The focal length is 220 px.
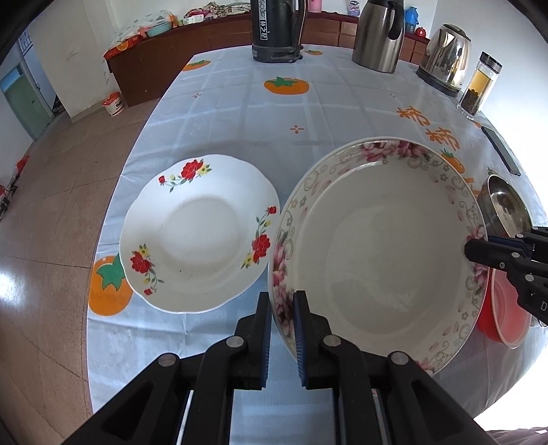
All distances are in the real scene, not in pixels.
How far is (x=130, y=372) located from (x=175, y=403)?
0.19 metres

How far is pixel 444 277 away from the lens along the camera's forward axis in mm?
133

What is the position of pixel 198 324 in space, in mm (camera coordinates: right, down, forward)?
(-73, 97, 189)

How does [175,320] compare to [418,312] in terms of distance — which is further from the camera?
[175,320]

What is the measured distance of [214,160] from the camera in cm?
25.0

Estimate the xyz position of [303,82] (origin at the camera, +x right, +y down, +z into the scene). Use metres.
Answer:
(0.059, -0.298, 0.398)

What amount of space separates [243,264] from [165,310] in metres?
0.08

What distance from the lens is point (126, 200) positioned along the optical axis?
0.27 m

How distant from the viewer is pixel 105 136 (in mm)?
1826

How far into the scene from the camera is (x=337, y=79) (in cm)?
41.0

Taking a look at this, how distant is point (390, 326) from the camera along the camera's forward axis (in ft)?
0.42

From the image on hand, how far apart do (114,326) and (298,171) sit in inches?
11.50

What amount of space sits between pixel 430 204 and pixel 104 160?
2365 millimetres

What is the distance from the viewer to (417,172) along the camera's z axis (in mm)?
135

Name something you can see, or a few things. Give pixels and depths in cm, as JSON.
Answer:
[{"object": "pink-flowered plate", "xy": [379, 251], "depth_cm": 14.0}, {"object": "red-flowered plate", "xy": [200, 232], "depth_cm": 23.3}, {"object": "table", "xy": [242, 111], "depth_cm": 34.5}]

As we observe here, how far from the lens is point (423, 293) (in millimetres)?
134

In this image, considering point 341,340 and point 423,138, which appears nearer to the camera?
point 341,340
